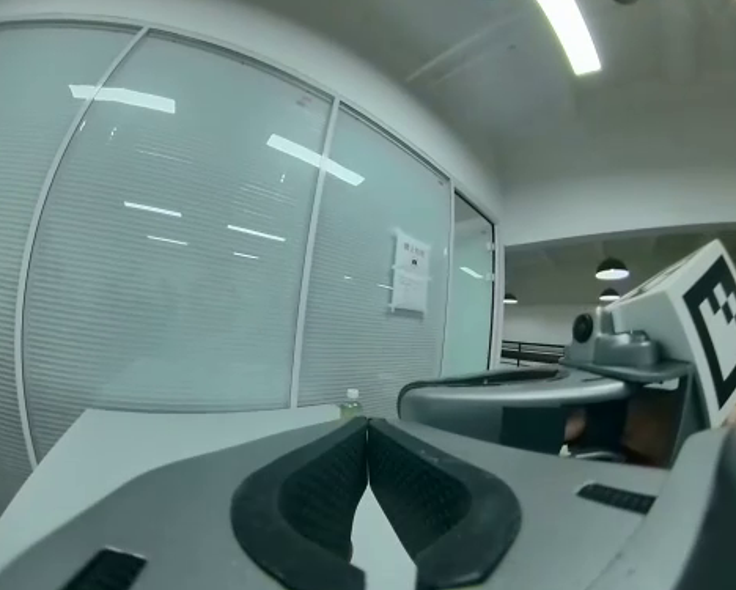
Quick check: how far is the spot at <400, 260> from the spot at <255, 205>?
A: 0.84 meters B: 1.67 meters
A
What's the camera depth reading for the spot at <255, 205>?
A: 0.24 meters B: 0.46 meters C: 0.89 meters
C
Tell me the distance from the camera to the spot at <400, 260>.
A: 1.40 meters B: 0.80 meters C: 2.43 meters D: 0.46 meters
A
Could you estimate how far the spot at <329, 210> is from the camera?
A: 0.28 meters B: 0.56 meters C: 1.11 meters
C
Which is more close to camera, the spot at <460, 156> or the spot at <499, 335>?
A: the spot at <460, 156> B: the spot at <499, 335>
A
